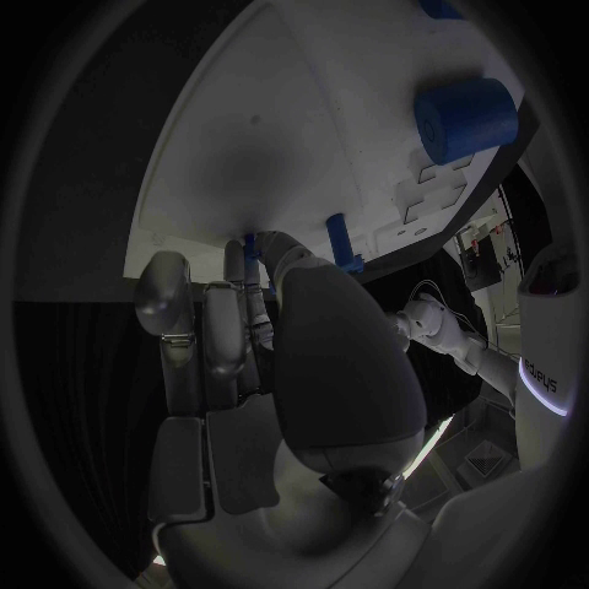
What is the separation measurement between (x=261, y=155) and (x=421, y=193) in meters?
0.132

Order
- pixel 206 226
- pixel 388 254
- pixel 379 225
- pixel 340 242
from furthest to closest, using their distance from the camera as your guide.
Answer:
pixel 388 254
pixel 379 225
pixel 340 242
pixel 206 226

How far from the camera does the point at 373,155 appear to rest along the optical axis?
0.085 meters

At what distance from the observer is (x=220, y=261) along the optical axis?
0.178m

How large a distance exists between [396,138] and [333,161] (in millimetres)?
47

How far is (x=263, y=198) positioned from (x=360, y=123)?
6.5 cm

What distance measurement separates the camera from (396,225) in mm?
186

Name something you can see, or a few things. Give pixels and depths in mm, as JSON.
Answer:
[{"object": "board", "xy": [284, 136], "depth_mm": 60}]

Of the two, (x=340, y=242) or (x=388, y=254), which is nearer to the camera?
(x=340, y=242)

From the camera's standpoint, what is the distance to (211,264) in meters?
0.178

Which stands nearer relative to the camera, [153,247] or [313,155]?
[313,155]

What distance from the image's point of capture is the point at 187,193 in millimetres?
70

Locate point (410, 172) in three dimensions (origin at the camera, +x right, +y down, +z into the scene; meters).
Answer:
(0.099, -0.081, 0.101)

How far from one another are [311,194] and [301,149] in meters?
0.032

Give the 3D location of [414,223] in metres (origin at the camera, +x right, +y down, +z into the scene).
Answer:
(0.167, -0.076, 0.180)

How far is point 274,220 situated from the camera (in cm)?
11.4

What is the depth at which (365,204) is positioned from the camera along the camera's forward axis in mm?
139

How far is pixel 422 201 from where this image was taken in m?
0.110
